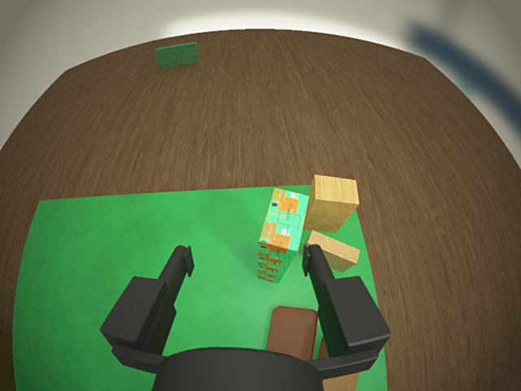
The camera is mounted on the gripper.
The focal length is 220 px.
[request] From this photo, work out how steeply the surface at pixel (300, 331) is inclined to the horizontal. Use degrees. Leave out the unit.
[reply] 0
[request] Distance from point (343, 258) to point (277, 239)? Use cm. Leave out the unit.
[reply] 22.4
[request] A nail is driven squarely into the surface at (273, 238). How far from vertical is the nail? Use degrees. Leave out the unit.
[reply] 0
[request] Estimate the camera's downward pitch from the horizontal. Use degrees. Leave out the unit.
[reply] 58
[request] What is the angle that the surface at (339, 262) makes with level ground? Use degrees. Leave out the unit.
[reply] 90
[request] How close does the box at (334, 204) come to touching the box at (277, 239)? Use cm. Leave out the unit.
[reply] 6.8
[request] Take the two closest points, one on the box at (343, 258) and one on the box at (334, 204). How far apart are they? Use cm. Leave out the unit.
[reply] 3.5
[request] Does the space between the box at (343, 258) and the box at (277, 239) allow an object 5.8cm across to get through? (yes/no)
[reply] No.
